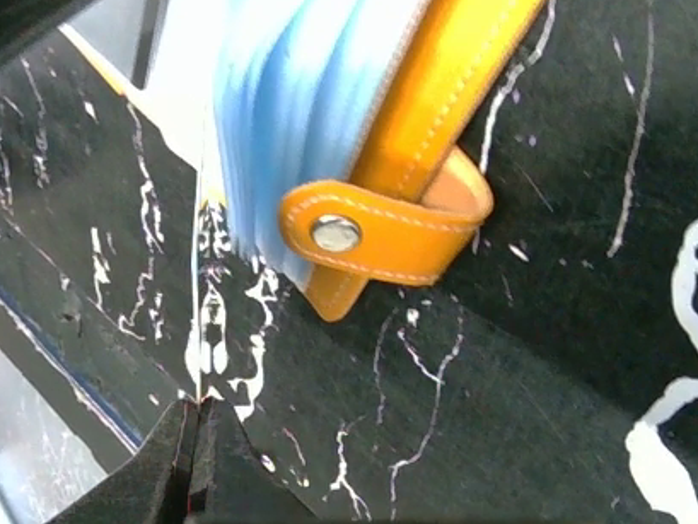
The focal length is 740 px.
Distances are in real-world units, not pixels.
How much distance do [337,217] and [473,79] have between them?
0.117 feet

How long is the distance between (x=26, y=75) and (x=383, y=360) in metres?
0.188

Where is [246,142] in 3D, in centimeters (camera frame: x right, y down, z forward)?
(-2.3, -2.6, 16.3)

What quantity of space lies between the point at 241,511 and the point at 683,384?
3.78 inches

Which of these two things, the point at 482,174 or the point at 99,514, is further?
the point at 482,174

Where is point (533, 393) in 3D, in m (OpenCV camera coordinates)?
(0.040, 0.029, 0.169)

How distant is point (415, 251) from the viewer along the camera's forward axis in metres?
0.153

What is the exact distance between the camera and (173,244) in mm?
253

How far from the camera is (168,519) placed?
0.079m

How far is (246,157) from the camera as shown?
0.543 feet

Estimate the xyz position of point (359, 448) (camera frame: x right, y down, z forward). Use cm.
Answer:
(0.3, 5.6, 22.1)

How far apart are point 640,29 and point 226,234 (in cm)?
13.3

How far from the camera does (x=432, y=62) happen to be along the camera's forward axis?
147mm

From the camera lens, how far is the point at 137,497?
0.085 metres

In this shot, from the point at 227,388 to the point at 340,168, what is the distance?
0.427 ft

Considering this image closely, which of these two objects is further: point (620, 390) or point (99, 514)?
point (620, 390)

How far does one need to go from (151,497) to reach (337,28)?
9.8cm

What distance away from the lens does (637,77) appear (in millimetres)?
131

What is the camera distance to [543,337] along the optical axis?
0.162 meters

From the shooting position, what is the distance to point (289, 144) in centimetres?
15.9

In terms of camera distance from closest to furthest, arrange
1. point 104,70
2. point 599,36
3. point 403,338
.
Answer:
point 599,36
point 403,338
point 104,70

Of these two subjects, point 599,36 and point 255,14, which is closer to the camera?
point 599,36

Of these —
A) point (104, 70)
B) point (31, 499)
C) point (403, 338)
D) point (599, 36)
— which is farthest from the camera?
point (31, 499)
